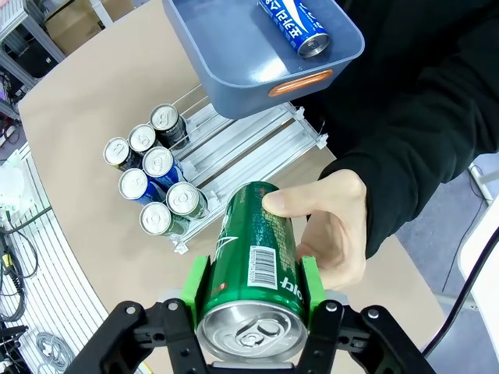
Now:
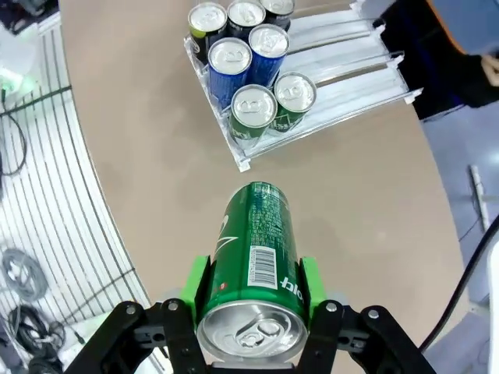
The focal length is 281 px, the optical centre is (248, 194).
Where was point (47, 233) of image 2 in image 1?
[67, 317]
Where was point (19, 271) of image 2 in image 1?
[51, 349]
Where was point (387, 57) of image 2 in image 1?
[292, 110]
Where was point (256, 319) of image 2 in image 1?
moved
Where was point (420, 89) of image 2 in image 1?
[325, 134]
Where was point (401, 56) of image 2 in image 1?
[302, 106]
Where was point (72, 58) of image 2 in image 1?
[48, 186]
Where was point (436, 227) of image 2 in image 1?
[376, 254]
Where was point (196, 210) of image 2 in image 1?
[157, 288]
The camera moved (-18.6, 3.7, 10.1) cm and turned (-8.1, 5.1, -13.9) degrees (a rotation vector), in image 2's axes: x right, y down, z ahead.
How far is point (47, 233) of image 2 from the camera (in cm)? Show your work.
Match in image 1: (67, 317)
Lens distortion: too large to triangulate
Depth by eye ≈ 52.9 cm
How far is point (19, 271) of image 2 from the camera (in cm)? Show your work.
Match in image 1: (51, 349)
Lens distortion: too large to triangulate
Depth by eye ≈ 50.1 cm
